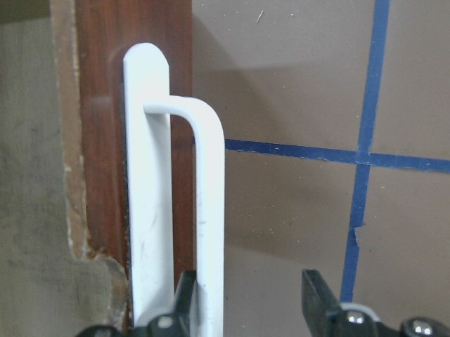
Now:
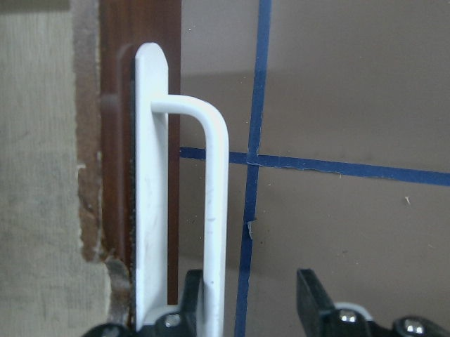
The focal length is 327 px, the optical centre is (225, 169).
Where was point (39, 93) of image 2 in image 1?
hidden
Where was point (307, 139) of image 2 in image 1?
[433, 136]
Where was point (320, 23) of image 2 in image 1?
out of view
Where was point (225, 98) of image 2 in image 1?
[332, 90]
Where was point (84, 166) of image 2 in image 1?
moved
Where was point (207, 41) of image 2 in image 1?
[311, 26]
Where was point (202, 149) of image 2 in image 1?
[303, 147]
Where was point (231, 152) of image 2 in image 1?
[337, 150]
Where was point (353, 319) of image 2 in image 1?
on the gripper
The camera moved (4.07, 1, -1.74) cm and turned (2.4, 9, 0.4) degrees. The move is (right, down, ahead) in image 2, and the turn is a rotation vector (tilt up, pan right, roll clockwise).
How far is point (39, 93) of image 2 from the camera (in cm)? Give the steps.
Same point in image 1: hidden, so can't triangulate
Estimated depth: about 18.0 cm
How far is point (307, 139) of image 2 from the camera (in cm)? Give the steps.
Same point in image 1: (433, 136)
Lens distortion: small
Corrected for the turn = (433, 136) rotated by (-2.4, -9, -0.4) degrees = (366, 151)
Shift in x = 366 - 307 = 59 px
Pixels from centre = 366 - 225 = 141 px
Depth = (focal length * move right - pixels from centre * move ahead) / shift = (327 * 4.07 - 141 * (-1.74)) / 59 = (1330.89 - (-245.34)) / 59 = 1576.23 / 59 = 26.7 cm
